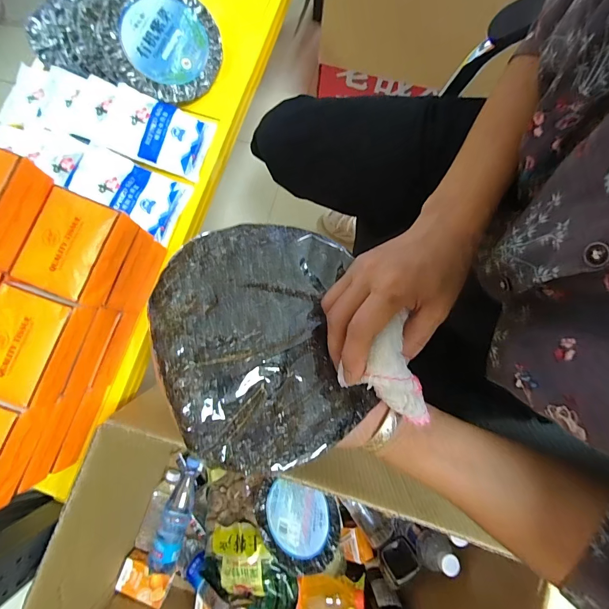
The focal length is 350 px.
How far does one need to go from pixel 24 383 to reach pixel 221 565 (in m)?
0.560

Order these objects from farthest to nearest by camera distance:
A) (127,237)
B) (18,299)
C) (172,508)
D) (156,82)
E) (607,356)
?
(172,508), (156,82), (127,237), (18,299), (607,356)

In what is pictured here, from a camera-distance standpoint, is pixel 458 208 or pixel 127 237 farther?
pixel 127 237

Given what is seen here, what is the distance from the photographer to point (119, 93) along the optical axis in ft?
1.869

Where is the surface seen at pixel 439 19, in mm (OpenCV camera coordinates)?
(241, -512, 613)

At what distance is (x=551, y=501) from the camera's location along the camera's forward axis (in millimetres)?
248

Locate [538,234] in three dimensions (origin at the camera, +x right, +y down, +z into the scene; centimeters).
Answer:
(15.1, -4.6, 23.2)

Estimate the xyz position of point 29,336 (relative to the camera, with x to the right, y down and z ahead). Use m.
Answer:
(-0.296, 0.033, 0.367)

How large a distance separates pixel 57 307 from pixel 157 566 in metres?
0.665

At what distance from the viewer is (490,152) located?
0.271 m

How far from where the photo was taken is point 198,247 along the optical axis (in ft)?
0.949

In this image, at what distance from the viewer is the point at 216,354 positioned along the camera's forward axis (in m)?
0.269

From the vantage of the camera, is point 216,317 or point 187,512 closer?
point 216,317

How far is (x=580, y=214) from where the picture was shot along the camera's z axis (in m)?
0.208

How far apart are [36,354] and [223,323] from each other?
24.6cm

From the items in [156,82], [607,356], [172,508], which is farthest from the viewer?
[172,508]

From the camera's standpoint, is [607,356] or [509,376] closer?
[607,356]

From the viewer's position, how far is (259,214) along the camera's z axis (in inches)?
39.27

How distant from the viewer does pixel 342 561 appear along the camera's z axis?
792 millimetres

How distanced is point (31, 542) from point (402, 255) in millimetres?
565

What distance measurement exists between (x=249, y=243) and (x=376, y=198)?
0.304 metres

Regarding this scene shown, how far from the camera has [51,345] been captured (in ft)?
1.236

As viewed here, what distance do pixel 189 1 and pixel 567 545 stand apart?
0.847 m
